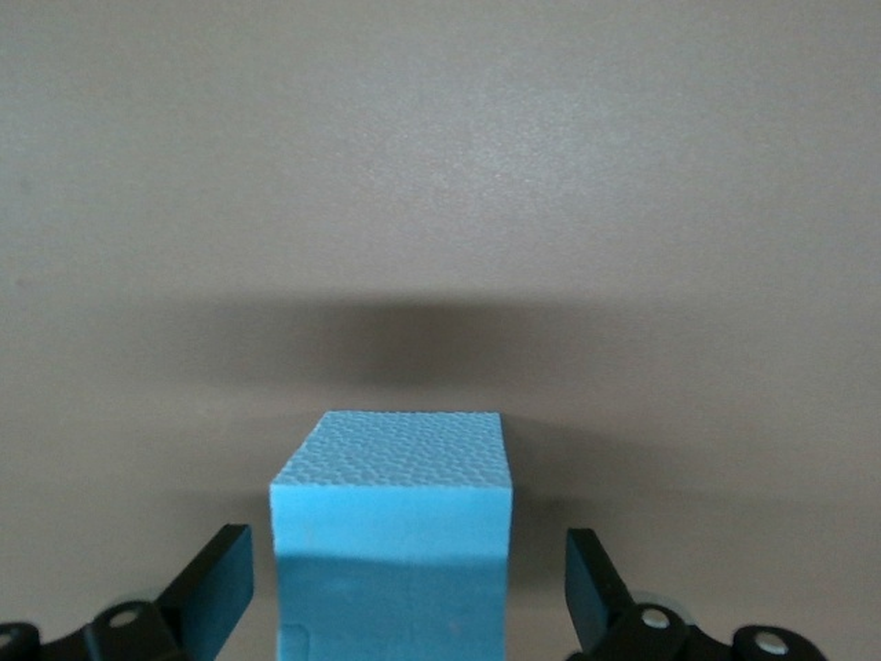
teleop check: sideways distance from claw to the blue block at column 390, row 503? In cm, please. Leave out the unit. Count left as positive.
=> 0.2
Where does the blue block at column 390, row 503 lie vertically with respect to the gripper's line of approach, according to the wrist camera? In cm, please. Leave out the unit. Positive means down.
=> -2.8
